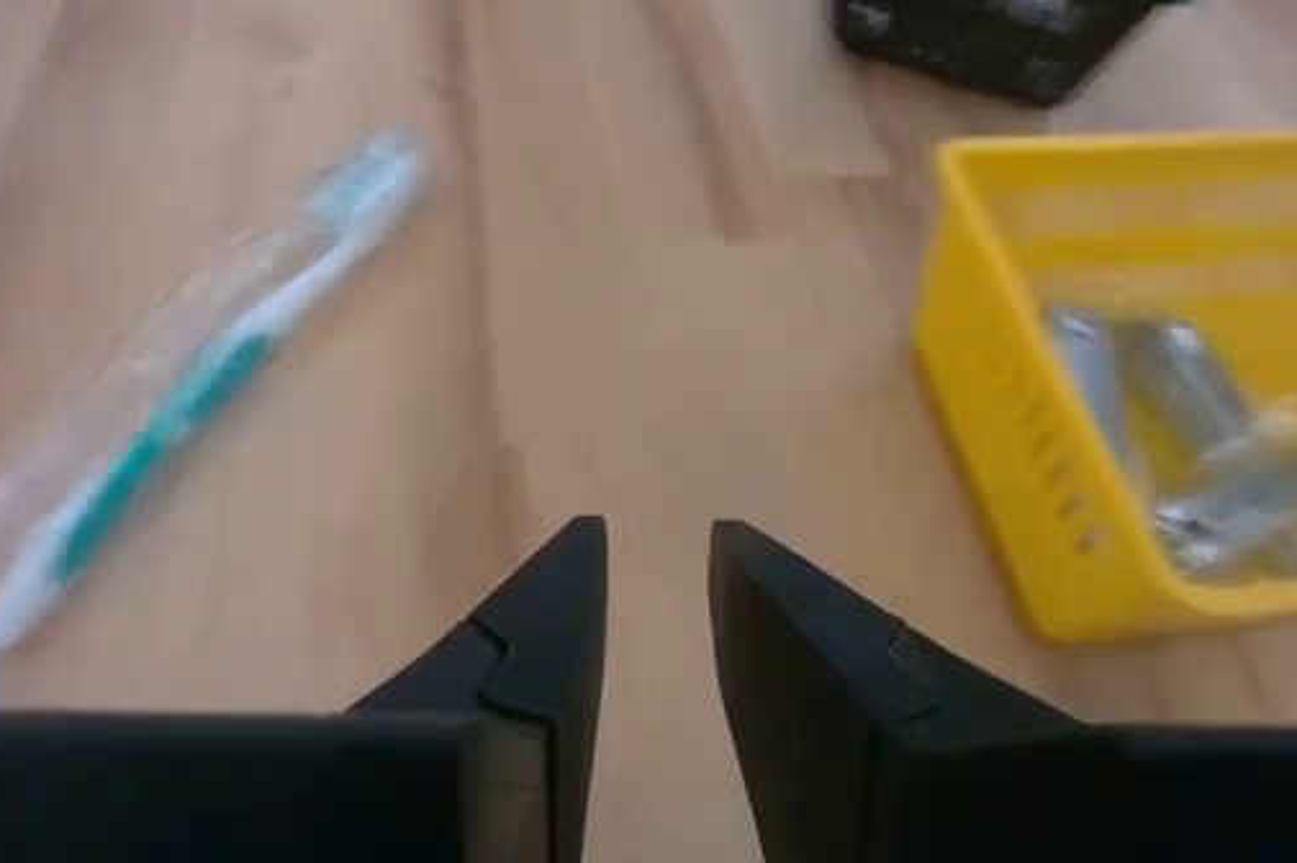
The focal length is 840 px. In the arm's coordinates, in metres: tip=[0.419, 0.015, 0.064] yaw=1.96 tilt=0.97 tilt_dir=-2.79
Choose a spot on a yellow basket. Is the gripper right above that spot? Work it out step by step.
Yellow basket: pixel (1244, 232)
Going straight down, the gripper lands at: (625, 707)
Offset right in the image: about 0.165 m
Offset up in the image: about 0.117 m
Image right, in the arm's axes = (cos(yaw), sin(yaw)) = (cos(1.96), sin(1.96)) = (-0.379, 0.925)
Image up, in the arm's axes = (-sin(yaw), cos(yaw)) = (-0.925, -0.379)
Move = offset right * image right + offset up * image up = 0.165 * (-0.379, 0.925) + 0.117 * (-0.925, -0.379) = (-0.171, 0.108) m
New position = tip + move = (0.419, 0.015) + (-0.171, 0.108) = (0.248, 0.123) m
Length of the move = sqrt((-0.171)^2 + 0.108^2) = 0.202 m
Lined up (within 0.02 m)? 0.202 >= 0.02, so no
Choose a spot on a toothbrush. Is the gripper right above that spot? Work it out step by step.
Toothbrush: pixel (358, 206)
Going straight down, the gripper lands at: (625, 707)
Offset right in the image: about -0.073 m
Offset up in the image: about 0.130 m
Image right, in the arm's axes = (cos(yaw), sin(yaw)) = (cos(1.96), sin(1.96)) = (-0.379, 0.925)
Image up, in the arm's axes = (-sin(yaw), cos(yaw)) = (-0.925, -0.379)
Move = offset right * image right + offset up * image up = -0.073 * (-0.379, 0.925) + 0.130 * (-0.925, -0.379) = (-0.093, -0.117) m
New position = tip + move = (0.419, 0.015) + (-0.093, -0.117) = (0.326, -0.102) m
Length of the move = sqrt((-0.093)^2 + (-0.117)^2) = 0.149 m
Lined up (within 0.02 m)? 0.149 >= 0.02, so no
